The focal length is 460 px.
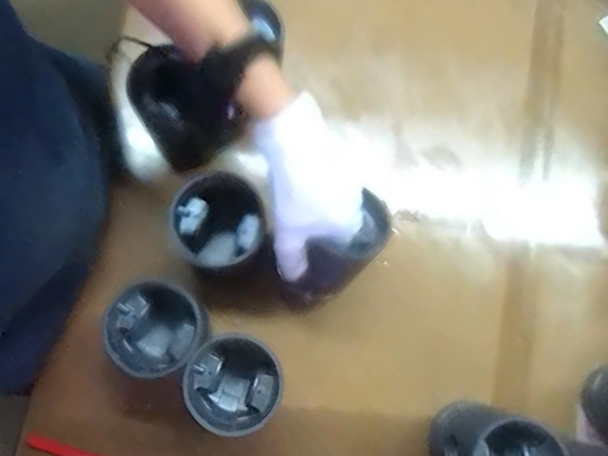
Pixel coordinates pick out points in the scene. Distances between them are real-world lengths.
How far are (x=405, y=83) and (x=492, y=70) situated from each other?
0.12 metres

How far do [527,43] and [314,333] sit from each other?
0.49 metres

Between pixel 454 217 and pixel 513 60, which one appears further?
pixel 513 60

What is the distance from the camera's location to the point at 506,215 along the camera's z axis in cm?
58.6

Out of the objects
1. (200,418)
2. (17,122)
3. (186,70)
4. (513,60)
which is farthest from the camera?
(513,60)

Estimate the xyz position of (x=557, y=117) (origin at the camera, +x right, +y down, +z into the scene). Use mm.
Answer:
(336, -144, 646)

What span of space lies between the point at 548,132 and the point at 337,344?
1.305 ft

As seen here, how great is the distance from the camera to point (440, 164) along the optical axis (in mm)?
602

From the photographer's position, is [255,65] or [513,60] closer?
[255,65]

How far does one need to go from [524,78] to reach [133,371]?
0.62 m

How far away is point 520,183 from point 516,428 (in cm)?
30.4

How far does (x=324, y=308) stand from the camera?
54.5 cm

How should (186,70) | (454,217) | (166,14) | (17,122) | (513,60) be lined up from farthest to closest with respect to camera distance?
(513,60) > (454,217) > (186,70) > (166,14) > (17,122)

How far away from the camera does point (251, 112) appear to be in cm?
36.8

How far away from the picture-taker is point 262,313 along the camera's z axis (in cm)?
53.3

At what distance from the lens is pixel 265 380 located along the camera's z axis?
1.406 ft

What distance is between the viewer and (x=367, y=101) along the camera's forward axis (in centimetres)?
61.0

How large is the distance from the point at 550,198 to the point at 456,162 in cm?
12.4

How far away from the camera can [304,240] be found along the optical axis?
1.338 feet

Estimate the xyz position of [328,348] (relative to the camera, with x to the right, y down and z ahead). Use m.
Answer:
(0.028, 0.145, 0.537)

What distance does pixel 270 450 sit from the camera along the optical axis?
0.53 metres

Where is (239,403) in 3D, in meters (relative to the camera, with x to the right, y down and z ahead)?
(-0.068, 0.184, 0.462)

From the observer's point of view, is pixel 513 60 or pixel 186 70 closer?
pixel 186 70
